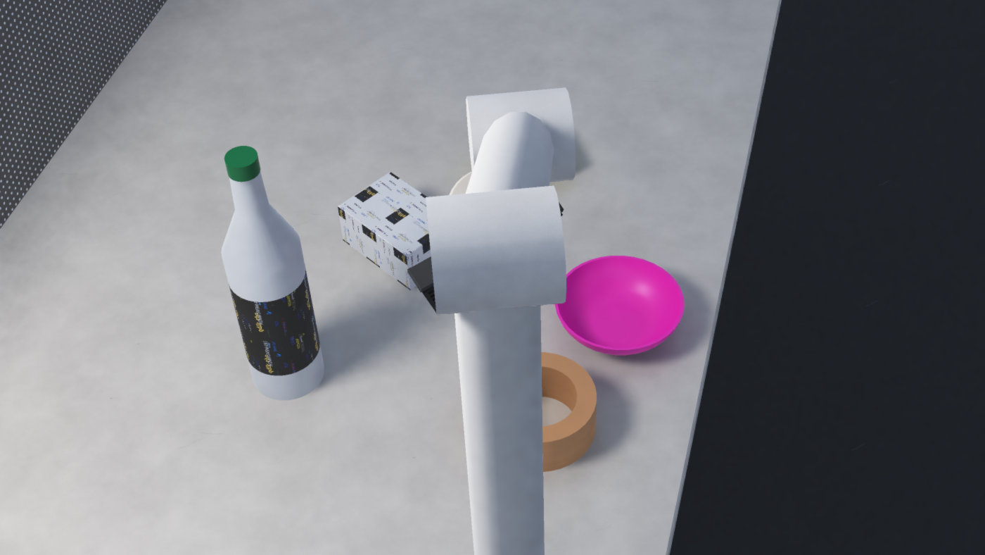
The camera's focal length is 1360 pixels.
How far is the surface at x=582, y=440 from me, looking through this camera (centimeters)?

133cm.

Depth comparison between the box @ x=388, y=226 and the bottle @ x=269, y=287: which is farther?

The box.

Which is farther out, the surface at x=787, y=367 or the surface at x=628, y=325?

The surface at x=787, y=367.

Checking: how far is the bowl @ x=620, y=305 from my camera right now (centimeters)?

149cm.

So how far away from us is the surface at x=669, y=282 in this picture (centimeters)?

147cm.

